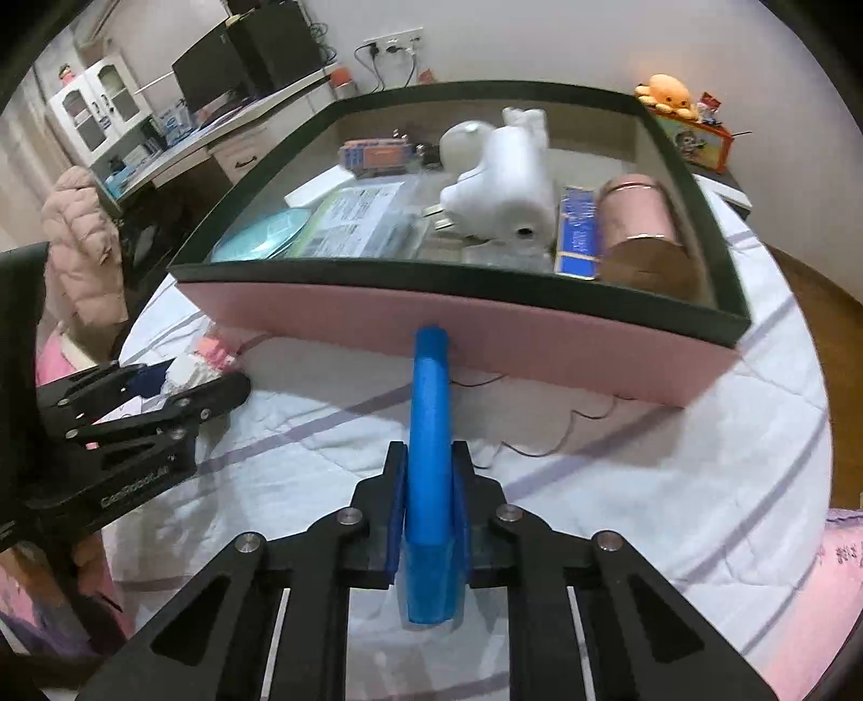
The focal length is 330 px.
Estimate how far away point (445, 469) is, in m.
0.100
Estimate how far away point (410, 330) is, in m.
0.124
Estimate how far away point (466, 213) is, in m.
0.142
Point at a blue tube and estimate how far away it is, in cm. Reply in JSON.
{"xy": [432, 568], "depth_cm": 8.8}
